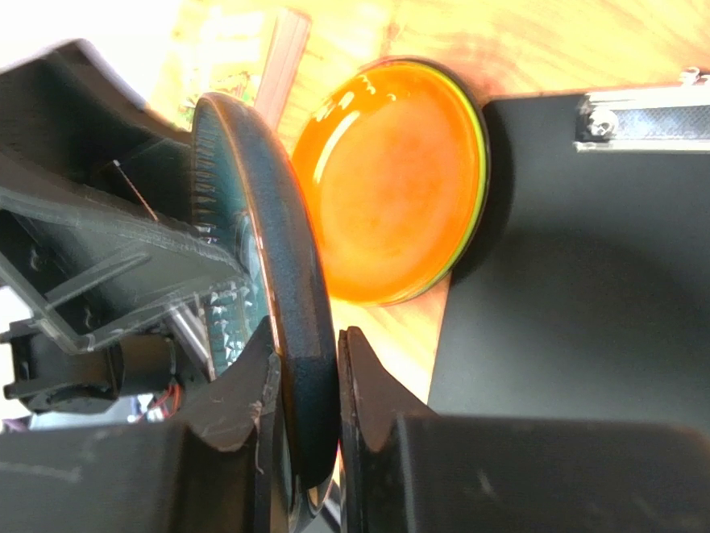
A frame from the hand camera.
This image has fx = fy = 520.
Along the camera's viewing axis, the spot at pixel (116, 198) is 22.4 cm out.
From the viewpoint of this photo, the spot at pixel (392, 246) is 33.1 cm away.
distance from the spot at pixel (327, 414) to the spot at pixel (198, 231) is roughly 13.8 cm
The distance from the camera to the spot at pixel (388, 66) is 32.3 cm.
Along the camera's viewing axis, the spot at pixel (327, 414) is 10.5 cm out.
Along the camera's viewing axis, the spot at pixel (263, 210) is 11.1 cm out.
